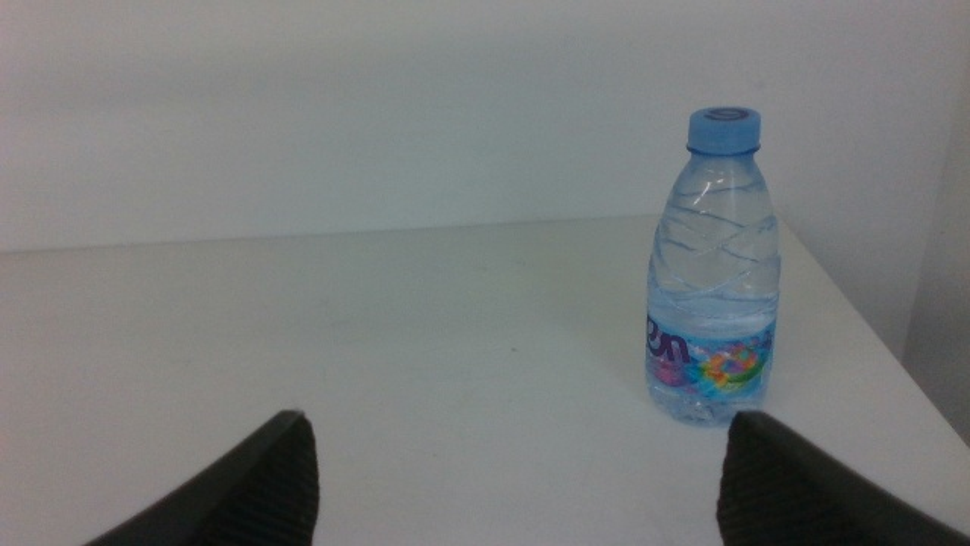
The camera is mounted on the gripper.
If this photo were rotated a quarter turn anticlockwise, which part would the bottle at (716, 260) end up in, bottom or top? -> Top
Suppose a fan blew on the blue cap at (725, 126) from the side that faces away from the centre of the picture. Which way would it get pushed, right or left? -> Left
